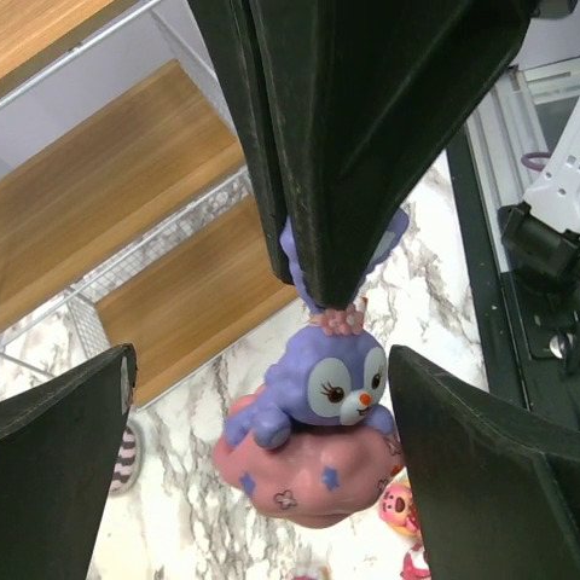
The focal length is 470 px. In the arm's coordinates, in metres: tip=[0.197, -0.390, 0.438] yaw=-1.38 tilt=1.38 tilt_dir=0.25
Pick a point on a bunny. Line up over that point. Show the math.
Bunny: at (325, 399)
Spot straight below the gripper: (390, 490)
Gap right in the image ≈ 0.023 m (measured parallel to the ground, though from here the point appears left of the landing spot)
Gap up in the image ≈ -0.020 m (measured parallel to the ground, though from here the point appears above the landing spot)
Image right, in the arm's axes = (cos(yaw), sin(yaw)) = (cos(-1.38), sin(-1.38)) = (0.190, -0.982)
Image up, in the arm's axes = (-sin(yaw), cos(yaw)) = (0.982, 0.190)
Move = gap right * image right + gap up * image up = 0.023 * (0.190, -0.982) + (-0.020) * (0.982, 0.190) = (-0.015, -0.026) m
New position = tip + move = (0.197, -0.390) + (-0.015, -0.026) = (0.182, -0.416) m
Distance to move = sqrt((-0.015)^2 + (-0.026)^2) = 0.030 m
Lined up already (within 0.02 m)? 0.030 >= 0.02, so no
